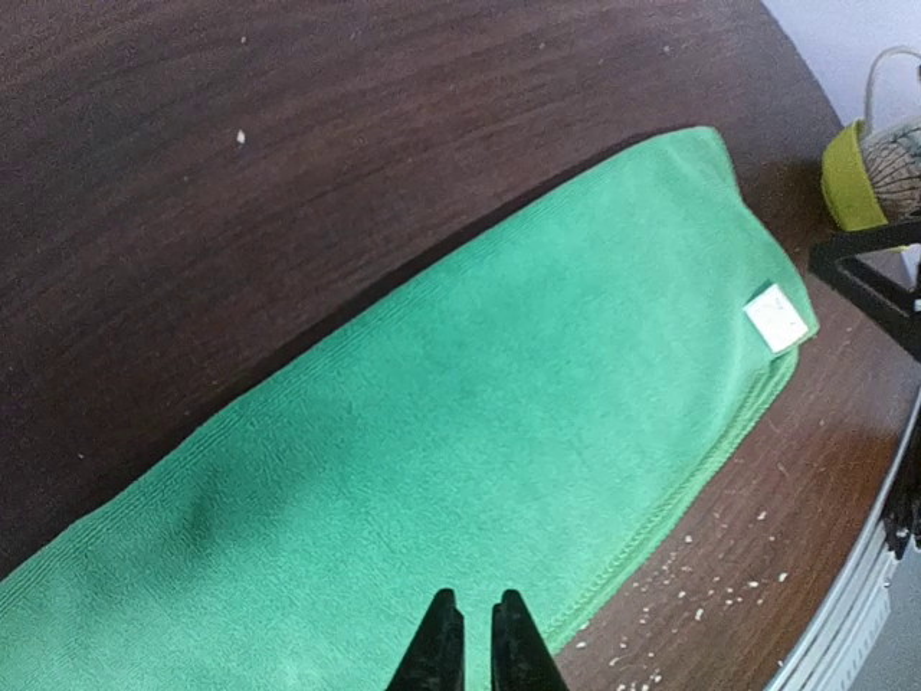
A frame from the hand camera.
The gap between the jaw tips and the green towel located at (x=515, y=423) is about 0.092 metres.
To center the yellow-green bowl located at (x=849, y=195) on the tool axis, the gripper moves 0.275 metres right and 0.087 metres up.
The distance separating the small white label from the fingertips is 0.228 metres.
